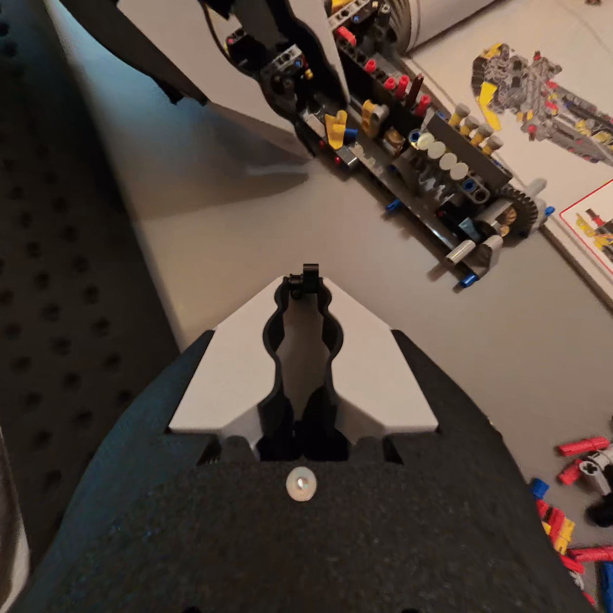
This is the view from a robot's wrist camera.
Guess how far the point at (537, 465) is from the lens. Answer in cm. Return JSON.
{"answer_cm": 13.9}
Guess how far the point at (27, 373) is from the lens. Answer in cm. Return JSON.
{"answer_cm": 14.2}
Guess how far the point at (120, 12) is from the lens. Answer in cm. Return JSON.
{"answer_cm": 10.0}
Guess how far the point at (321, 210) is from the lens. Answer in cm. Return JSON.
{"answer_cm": 17.2}
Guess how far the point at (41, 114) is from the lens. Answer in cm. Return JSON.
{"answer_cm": 17.1}
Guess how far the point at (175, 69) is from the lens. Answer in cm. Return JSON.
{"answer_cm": 11.3}
